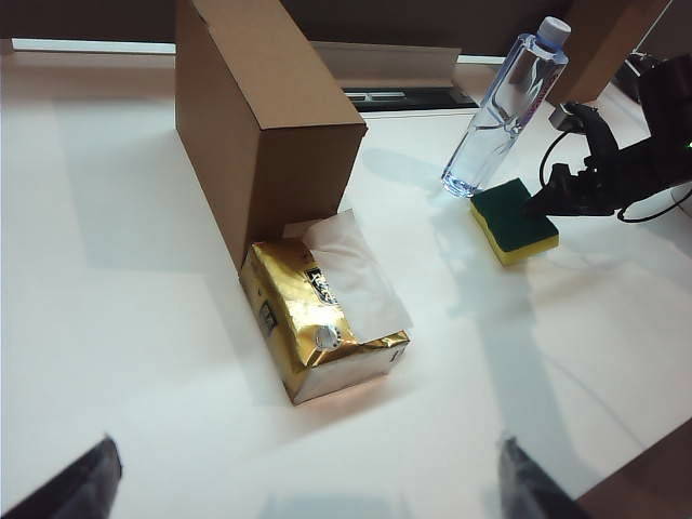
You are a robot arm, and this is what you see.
Compute the distance from the fingertips to the tissue pack at (320,359). Answer: 28.6 cm
Along the approach direction, how far must the gripper still advance to reach the cardboard box at (270,130)? Answer: 29.2 cm
Which way to the cardboard box at (270,130) from the tool tip, left or right? Answer: Left
